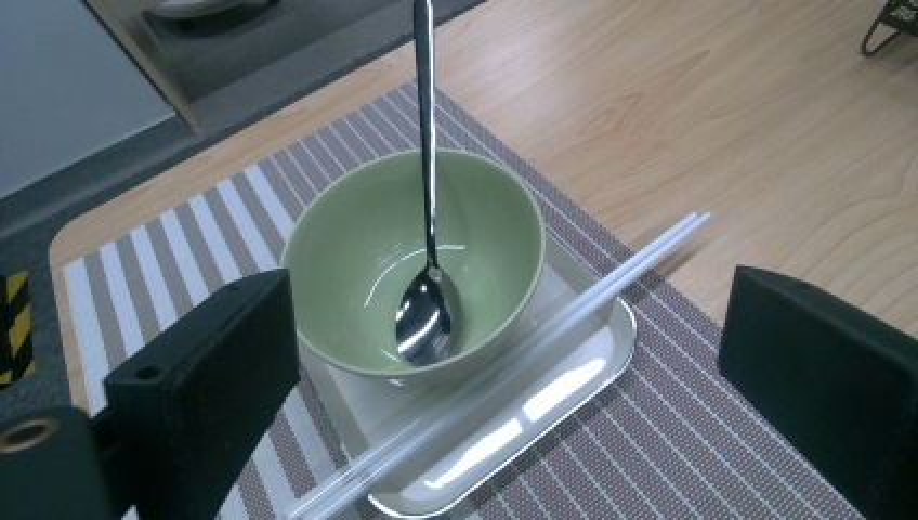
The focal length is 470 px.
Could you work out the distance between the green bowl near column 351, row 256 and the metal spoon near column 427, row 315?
~55 mm
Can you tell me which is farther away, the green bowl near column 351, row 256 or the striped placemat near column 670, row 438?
The green bowl
